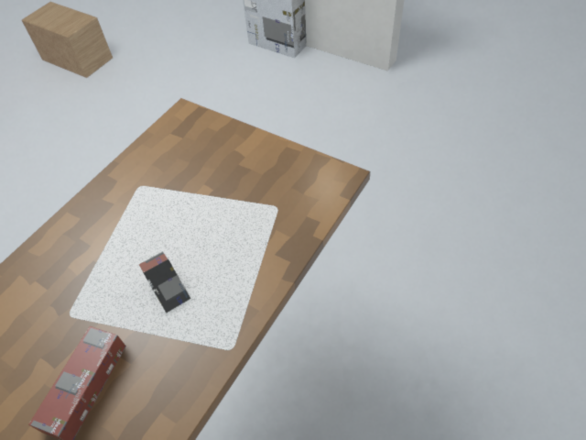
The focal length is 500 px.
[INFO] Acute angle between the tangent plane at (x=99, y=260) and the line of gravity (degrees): 88
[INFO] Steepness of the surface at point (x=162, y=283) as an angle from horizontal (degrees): 38
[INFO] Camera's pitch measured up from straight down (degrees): 37
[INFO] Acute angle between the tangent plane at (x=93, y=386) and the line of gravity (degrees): 1
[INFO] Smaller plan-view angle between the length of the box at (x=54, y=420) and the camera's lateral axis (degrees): 71
